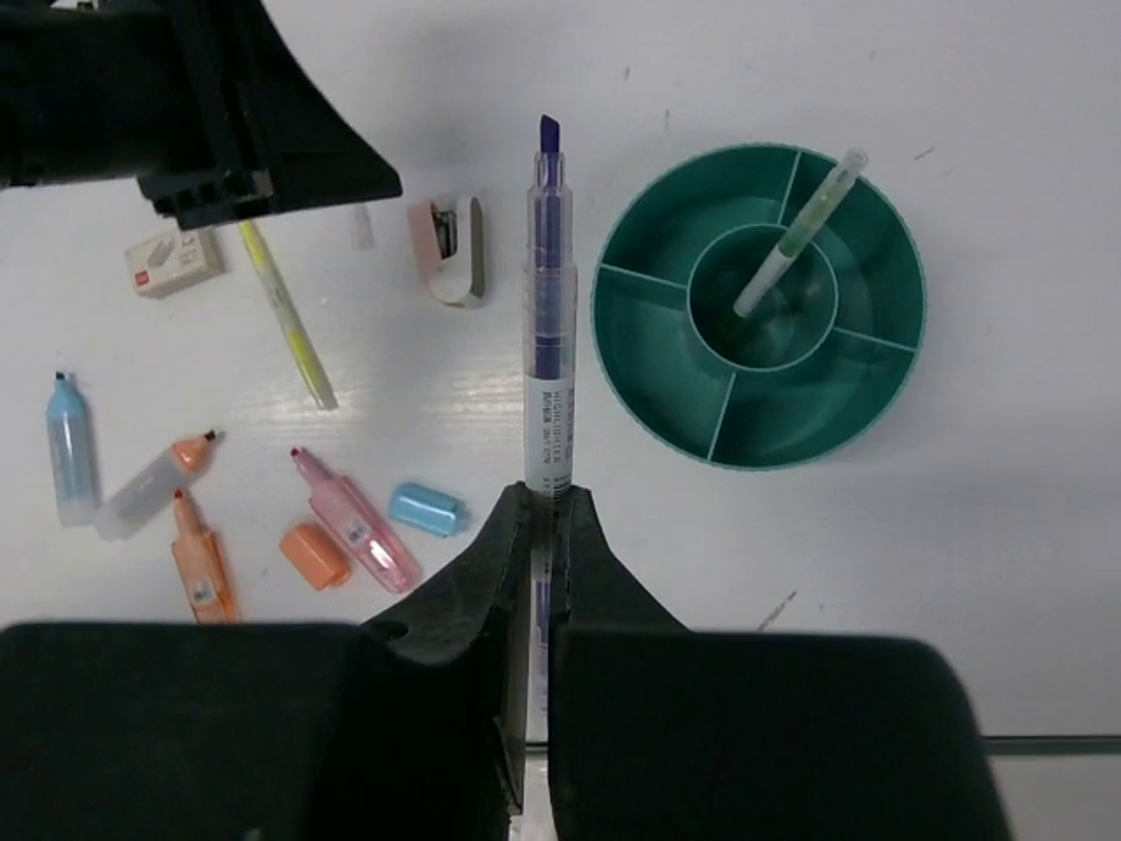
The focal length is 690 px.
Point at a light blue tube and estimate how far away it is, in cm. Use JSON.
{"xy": [67, 419], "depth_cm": 45.0}
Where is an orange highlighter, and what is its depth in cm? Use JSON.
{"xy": [197, 551], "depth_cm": 43.6}
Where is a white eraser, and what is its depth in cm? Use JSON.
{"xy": [172, 261], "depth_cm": 43.4}
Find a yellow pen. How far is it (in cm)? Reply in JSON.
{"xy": [282, 305], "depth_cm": 43.5}
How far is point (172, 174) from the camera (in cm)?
26.9
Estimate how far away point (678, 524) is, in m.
0.407
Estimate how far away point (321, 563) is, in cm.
42.0
